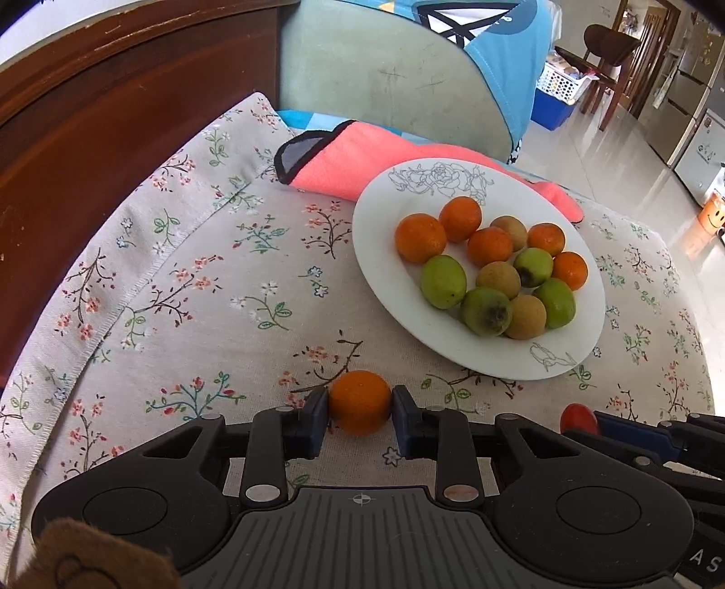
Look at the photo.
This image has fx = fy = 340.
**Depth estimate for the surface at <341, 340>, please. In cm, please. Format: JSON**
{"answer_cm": 19.2}

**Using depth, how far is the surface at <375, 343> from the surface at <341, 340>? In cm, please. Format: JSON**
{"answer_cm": 2.0}

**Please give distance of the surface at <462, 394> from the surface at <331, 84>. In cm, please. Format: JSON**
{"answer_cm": 39.0}

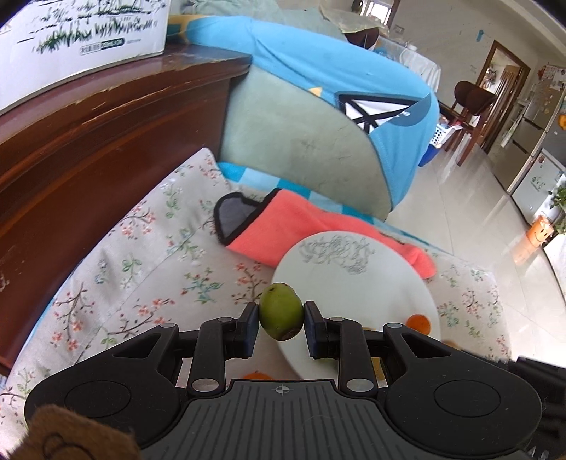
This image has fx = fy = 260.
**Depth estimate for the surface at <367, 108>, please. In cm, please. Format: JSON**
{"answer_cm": 31.8}

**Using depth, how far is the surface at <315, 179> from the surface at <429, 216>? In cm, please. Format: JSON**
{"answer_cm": 99.6}

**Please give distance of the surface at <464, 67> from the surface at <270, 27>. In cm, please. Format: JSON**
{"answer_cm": 470.1}

